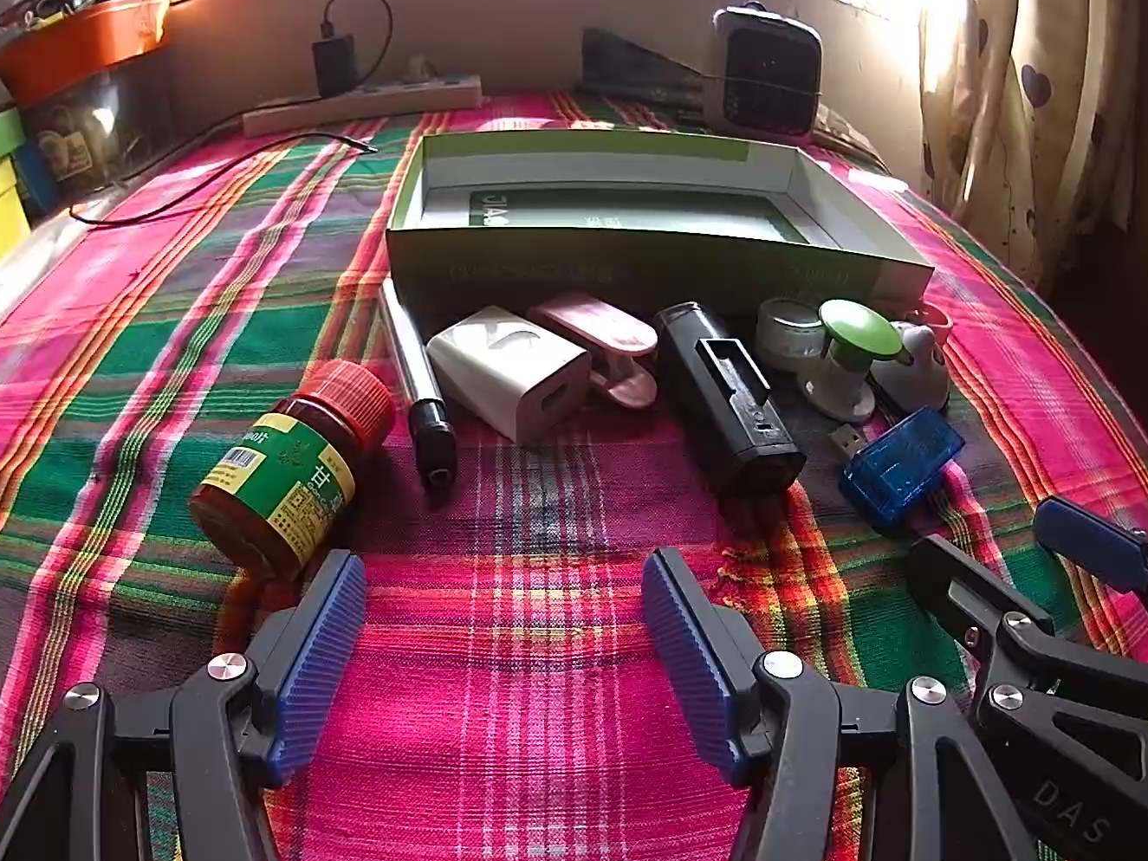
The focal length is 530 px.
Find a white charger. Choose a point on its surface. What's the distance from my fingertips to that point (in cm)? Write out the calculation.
Where the fingertips would meet: pixel (500, 561), depth ≈ 13.1 cm
White charger: pixel (512, 372), depth ≈ 14.7 cm
Ahead = object depth - fingertip depth = 14.7 - 13.1 = 1.6 cm
Right of the fingertips ≈ 0.3 cm
Down from the fingertips ≈ -4.9 cm
Straight-line distance = √(ahead² + right² + down²) = √(1.6² + 0.3² + (-4.9)²) = 5.2 cm
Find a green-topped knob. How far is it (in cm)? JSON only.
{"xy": [854, 354], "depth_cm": 14.9}
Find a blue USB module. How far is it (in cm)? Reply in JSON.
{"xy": [902, 467], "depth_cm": 12.9}
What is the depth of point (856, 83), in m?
0.50
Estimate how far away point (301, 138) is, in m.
0.43
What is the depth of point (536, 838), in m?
0.08
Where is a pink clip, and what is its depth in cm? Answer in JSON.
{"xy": [607, 346], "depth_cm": 15.1}
